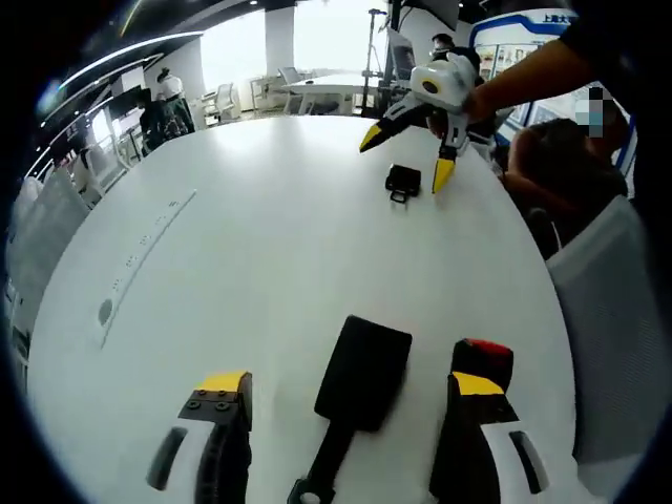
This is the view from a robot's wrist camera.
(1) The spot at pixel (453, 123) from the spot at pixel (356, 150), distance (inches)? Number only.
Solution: 8.4
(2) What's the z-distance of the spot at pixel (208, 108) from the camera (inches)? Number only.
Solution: 97.3
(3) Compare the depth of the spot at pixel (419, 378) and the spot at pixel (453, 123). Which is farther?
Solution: spot at pixel (453, 123)
